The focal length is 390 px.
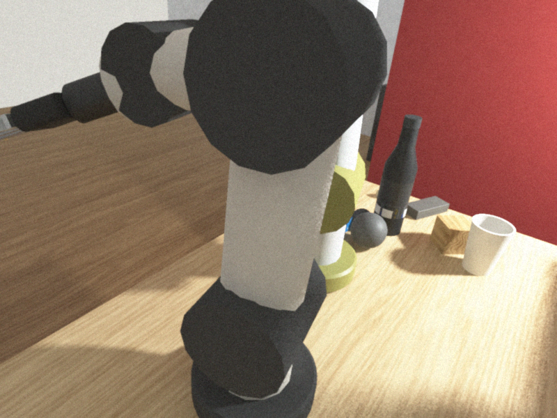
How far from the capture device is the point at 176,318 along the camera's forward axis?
1.778 ft

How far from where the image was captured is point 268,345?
1.073 feet

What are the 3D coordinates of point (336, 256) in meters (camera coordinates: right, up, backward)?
(0.093, -0.076, -0.621)

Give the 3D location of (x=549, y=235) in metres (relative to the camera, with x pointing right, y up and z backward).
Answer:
(0.736, -0.073, -1.060)

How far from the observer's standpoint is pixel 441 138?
1137 millimetres

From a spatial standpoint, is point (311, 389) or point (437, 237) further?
point (437, 237)

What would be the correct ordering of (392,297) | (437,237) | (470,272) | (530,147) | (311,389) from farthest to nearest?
1. (530,147)
2. (437,237)
3. (470,272)
4. (392,297)
5. (311,389)

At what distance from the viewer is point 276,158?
0.811 ft

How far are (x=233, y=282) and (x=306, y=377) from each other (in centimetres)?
17.0

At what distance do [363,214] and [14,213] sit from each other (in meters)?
2.480

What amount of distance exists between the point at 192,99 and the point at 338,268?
421 mm

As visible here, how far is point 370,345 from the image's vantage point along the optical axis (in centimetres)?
52.7

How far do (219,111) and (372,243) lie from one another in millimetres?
507

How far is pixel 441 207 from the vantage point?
86.0cm

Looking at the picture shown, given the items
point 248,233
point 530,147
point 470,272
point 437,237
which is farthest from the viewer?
point 530,147

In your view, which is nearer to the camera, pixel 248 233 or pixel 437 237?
pixel 248 233

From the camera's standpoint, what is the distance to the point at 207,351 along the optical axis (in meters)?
0.367

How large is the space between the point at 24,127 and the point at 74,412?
32.7 centimetres

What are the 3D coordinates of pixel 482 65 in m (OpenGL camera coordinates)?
(0.528, 0.370, -1.009)

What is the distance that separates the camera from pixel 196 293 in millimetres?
588

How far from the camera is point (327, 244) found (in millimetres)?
596

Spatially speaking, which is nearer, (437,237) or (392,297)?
(392,297)

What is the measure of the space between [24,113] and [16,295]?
173.9cm
